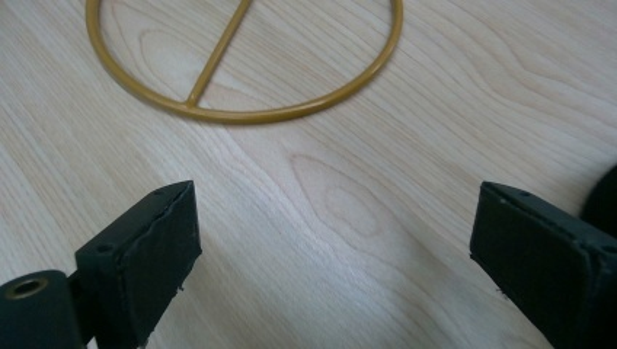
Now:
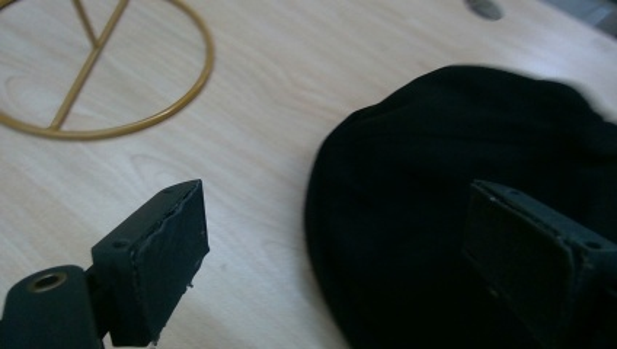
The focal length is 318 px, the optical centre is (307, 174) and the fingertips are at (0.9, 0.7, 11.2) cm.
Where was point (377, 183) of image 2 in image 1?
out of view
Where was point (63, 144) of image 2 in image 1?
[201, 127]
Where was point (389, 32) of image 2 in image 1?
out of view
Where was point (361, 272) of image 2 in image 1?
out of view
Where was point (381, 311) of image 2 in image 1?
out of view
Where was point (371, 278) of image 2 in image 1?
out of view
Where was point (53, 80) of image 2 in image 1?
[193, 37]
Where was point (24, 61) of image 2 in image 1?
[162, 10]
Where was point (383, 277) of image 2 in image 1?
out of view
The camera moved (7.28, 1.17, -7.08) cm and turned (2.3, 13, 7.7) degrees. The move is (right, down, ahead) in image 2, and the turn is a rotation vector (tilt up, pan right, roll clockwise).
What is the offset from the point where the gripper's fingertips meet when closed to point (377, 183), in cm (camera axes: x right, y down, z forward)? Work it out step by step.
Same point in image 1: out of view, so can't triangulate
Depth ≈ 16.1 cm
Right of the camera = (x - centre x) · depth / focal length = (377 - 307) · 16.1 / 318 = 3.5 cm
Down from the camera = (y - centre y) · depth / focal length = (183 - 174) · 16.1 / 318 = 0.5 cm
From the fingertips = (right, down, depth) - fingertips = (3.5, 0.5, 16.1) - (0.9, 0.7, 11.2) = (2.6, -0.2, 4.9) cm
Would closing now pinch that exact spot? no
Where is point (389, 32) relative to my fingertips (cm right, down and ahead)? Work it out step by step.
Same point in image 1: out of view, so can't triangulate
Depth ≈ 31.0 cm
Right of the camera = (x - centre x) · depth / focal length = (389 - 307) · 31.0 / 318 = 8.0 cm
Down from the camera = (y - centre y) · depth / focal length = (32 - 174) · 31.0 / 318 = -13.8 cm
From the fingertips = (right, down, depth) - fingertips = (8.0, -13.8, 31.0) - (0.9, 0.7, 11.2) = (7.1, -14.5, 19.8) cm
Would closing now pinch that exact spot? no
